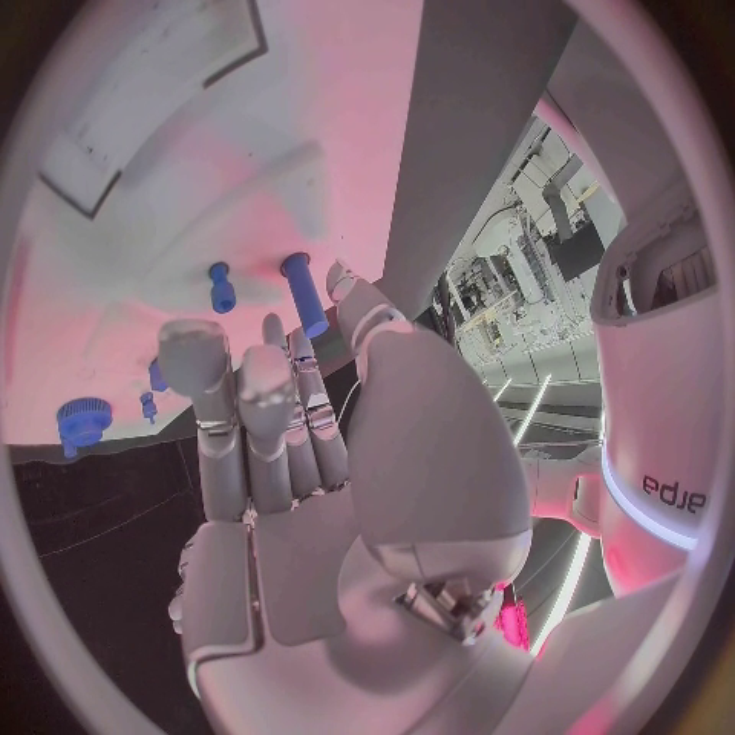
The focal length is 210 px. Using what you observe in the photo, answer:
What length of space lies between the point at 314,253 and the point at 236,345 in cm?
10.5

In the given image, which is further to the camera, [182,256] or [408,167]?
[408,167]

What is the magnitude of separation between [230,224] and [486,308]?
3324 mm

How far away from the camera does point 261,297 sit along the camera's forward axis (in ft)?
0.460

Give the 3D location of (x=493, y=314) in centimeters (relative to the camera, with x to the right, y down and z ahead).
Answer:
(210.4, -64.9, 281.9)

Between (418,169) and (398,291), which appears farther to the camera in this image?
(398,291)

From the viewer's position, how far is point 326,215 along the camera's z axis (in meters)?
0.115

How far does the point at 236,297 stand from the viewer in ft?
0.403

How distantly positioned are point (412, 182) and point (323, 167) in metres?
0.075

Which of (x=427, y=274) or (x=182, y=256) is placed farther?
(x=427, y=274)

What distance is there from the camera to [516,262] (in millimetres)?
2262

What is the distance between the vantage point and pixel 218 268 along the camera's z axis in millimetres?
91

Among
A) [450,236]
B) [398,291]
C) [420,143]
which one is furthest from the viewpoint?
[398,291]

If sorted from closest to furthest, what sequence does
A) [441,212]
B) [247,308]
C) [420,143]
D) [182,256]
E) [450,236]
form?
[182,256], [420,143], [247,308], [441,212], [450,236]

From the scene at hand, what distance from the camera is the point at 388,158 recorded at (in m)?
0.099

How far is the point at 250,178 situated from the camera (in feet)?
0.224

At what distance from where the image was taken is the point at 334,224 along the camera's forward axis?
4.93 inches

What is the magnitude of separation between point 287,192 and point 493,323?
3687mm

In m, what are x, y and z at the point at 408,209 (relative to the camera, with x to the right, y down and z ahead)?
(0.040, -0.106, 0.152)

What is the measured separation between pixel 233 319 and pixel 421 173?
166 mm

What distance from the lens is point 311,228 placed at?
11.7 centimetres

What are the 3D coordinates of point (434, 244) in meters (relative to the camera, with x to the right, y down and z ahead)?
(0.094, -0.124, 0.236)

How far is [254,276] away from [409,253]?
175 mm
